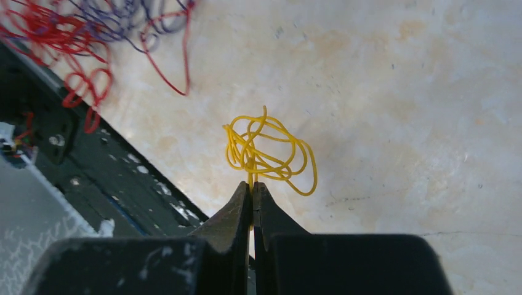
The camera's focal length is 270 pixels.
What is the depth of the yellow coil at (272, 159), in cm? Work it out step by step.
True size ≈ 8.3 cm
Opposite edges: (236, 118), (305, 195)
Size in the image = √((305 - 236)² + (195 - 118)²) = 103 px
Depth = focal length · true size / size in the image = 270 · 8.3 / 103 = 21.8 cm
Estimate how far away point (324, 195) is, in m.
0.200
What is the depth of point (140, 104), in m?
0.258
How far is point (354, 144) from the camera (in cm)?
18.5
